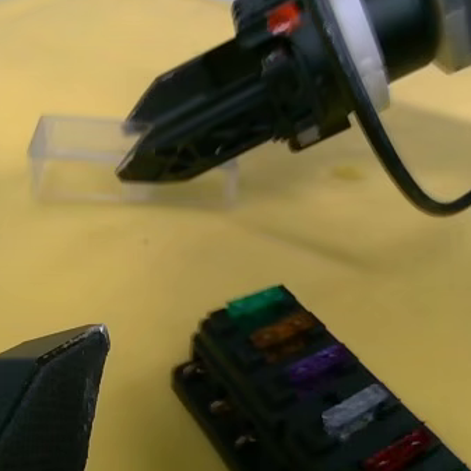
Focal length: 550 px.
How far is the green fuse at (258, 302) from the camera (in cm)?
18.3
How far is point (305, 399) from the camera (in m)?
0.16
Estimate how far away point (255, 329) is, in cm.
17.4
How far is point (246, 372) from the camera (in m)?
0.17
